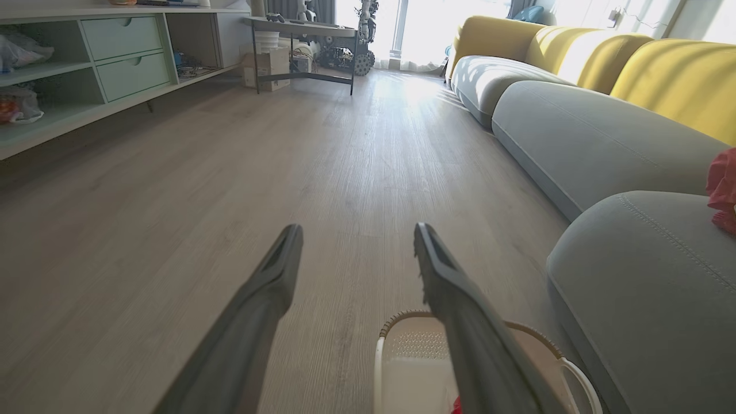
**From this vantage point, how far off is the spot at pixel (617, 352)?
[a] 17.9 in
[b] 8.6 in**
a

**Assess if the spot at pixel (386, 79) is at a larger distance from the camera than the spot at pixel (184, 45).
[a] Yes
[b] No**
a

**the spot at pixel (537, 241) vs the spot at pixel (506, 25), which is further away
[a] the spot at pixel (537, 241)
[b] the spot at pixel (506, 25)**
b

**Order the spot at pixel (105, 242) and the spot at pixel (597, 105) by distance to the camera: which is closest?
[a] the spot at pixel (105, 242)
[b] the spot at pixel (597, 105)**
a

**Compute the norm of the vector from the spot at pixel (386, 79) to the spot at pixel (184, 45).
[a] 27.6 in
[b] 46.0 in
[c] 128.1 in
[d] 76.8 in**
d

